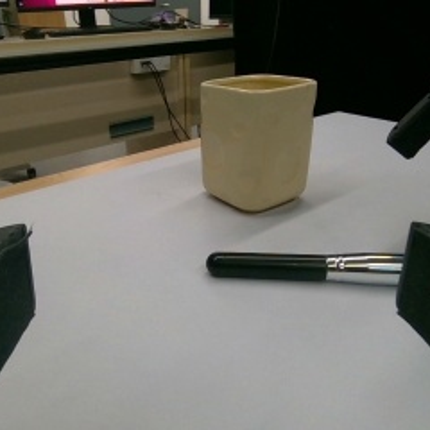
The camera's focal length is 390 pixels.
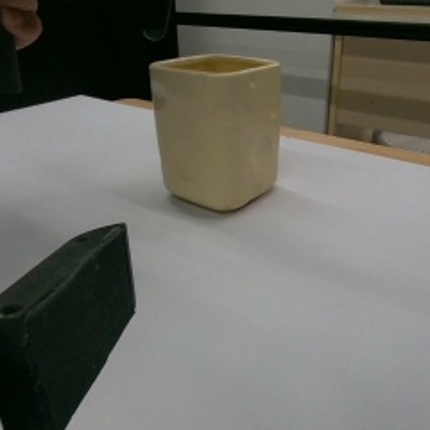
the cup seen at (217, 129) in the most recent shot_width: 99 mm.
